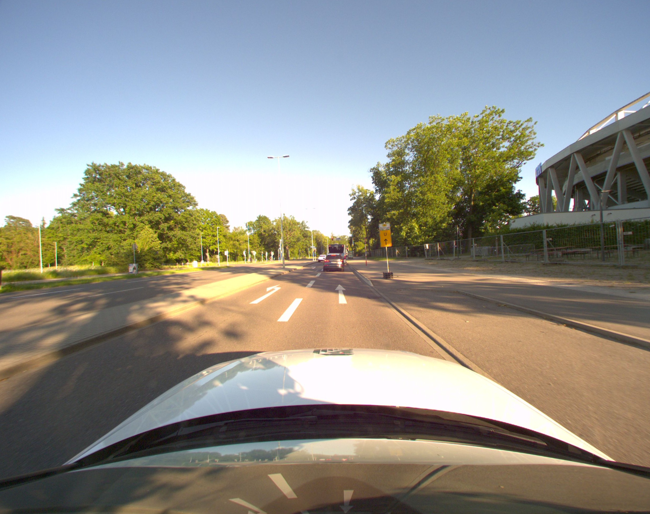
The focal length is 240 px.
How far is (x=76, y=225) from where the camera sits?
3843 cm

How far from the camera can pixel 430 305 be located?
6704 mm

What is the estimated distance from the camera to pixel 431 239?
37348 millimetres

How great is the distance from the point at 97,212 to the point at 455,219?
6869 cm

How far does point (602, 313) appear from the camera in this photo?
4.46 metres

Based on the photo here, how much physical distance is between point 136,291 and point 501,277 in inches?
650

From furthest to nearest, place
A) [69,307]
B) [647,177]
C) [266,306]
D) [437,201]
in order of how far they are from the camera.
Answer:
1. [647,177]
2. [437,201]
3. [69,307]
4. [266,306]

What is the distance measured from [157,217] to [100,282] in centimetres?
3067

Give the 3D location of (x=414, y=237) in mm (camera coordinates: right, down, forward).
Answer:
(14877, -3090, 39909)

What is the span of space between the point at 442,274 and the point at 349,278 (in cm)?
549

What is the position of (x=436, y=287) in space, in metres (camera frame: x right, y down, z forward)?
(4.21, 1.14, 9.11)

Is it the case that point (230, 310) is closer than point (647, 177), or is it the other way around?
point (230, 310)

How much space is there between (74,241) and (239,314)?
5049 centimetres

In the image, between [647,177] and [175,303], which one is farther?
[647,177]

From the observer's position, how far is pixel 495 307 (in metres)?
5.80

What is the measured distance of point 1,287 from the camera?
13716 millimetres

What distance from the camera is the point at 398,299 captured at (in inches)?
315

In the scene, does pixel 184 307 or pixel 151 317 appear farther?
pixel 184 307

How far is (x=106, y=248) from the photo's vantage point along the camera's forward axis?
4087 cm

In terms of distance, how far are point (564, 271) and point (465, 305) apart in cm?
701

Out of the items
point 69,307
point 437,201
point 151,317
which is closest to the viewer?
point 151,317

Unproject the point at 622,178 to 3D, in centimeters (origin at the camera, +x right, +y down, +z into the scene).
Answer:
(6475, -1683, 5151)

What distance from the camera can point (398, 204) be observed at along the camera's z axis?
4383 cm
